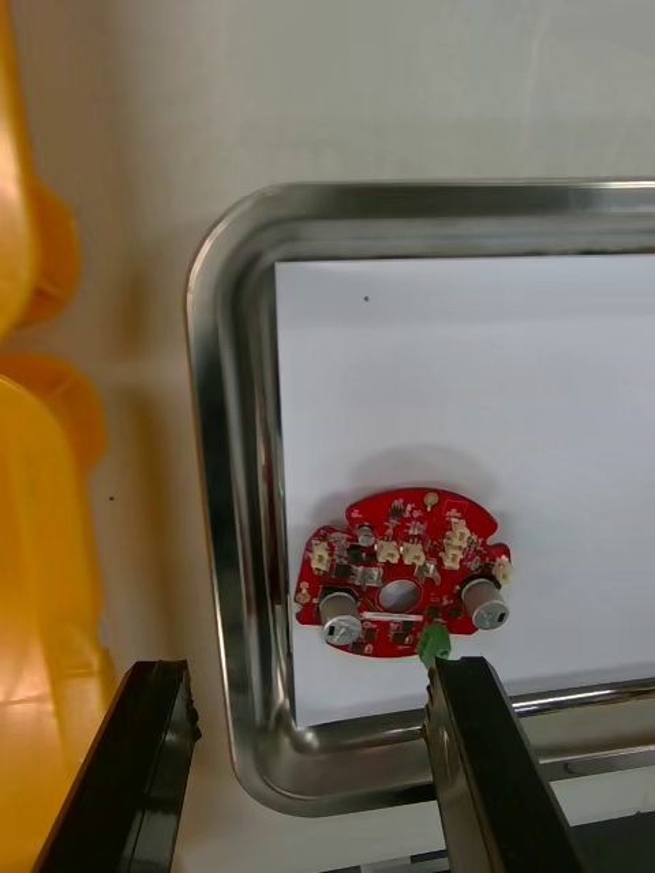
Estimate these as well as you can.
Question: Quick check: width of the round red circuit board at pixel [401, 573] (cm)? Round it.
Answer: 9 cm

